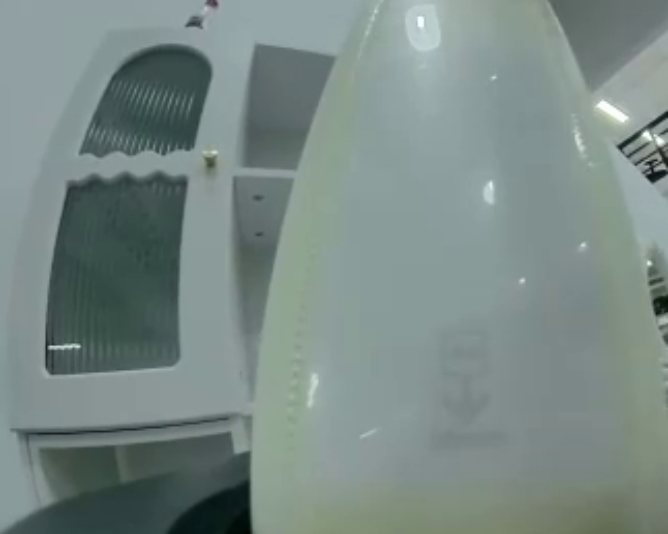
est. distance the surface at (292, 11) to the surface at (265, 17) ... 115 mm
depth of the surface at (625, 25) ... 2158 mm
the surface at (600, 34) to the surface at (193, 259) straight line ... 4954 mm
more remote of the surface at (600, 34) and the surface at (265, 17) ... The surface at (600, 34)
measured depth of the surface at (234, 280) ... 484 mm
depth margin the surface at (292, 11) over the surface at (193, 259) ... 520 mm
